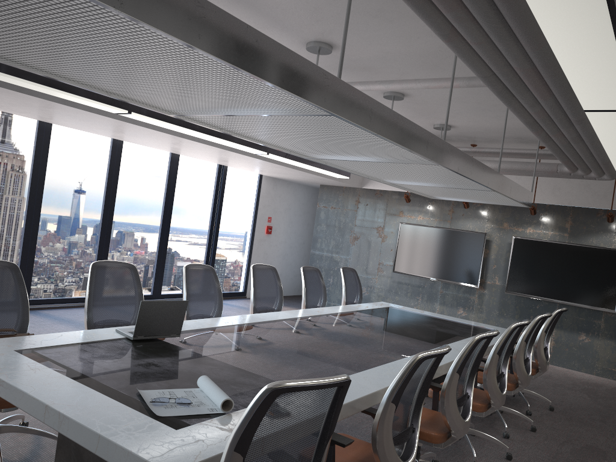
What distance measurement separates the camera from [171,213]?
919 centimetres

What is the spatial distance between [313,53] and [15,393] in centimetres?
399

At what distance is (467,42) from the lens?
10.00 ft

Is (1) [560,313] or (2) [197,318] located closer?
(2) [197,318]

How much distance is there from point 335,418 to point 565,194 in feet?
25.3

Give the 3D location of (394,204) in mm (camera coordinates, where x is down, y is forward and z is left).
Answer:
(-500, 10183, -1648)

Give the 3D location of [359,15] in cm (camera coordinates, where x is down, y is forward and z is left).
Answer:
(-168, 415, -40)

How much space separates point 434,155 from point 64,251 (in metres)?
5.82

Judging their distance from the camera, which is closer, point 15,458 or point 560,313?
point 15,458

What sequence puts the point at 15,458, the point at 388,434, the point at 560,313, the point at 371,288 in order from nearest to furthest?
the point at 388,434, the point at 15,458, the point at 560,313, the point at 371,288

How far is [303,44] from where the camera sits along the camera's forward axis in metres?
5.00

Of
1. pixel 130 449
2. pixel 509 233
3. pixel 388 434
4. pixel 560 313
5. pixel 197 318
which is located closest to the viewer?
pixel 130 449

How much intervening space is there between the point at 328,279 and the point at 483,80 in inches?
300

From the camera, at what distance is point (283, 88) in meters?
2.49

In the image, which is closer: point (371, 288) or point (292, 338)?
point (292, 338)

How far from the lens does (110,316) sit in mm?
4235

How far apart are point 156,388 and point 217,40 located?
5.67 feet

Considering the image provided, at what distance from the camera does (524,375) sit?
499 centimetres

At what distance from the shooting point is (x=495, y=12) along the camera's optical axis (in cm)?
259

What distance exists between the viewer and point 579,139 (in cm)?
500

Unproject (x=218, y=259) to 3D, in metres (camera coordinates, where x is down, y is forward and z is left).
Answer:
(0.55, 10.23, 1.71)

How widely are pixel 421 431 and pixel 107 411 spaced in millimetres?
2028

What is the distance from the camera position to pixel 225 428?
234 centimetres
